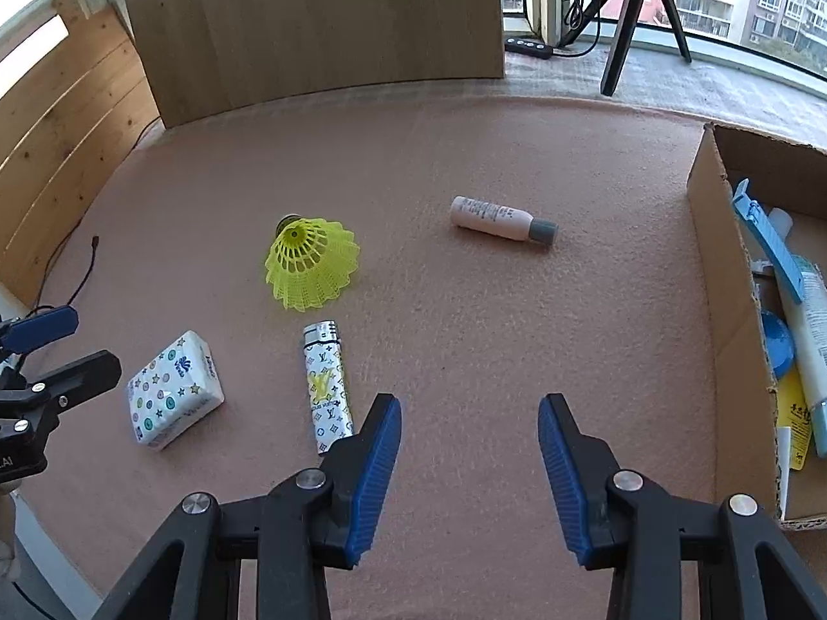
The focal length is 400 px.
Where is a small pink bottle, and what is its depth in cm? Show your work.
Pixel: (485, 216)
Edges: (450, 208), (555, 234)
Size in the image = sqrt((555 - 450)**2 + (234 - 208)**2) = 108 px
True size ~ 7.2 cm
Distance = focal length * true size / size in the image = 400 * 7.2 / 108 = 26.7 cm
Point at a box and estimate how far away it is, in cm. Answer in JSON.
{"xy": [174, 391], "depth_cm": 19.7}
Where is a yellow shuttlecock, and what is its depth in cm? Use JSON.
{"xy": [313, 257], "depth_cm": 25.1}
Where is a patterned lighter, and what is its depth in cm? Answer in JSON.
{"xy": [328, 396], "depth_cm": 20.7}
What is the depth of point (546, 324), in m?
0.228
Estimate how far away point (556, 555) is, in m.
0.162
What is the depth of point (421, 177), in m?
0.306
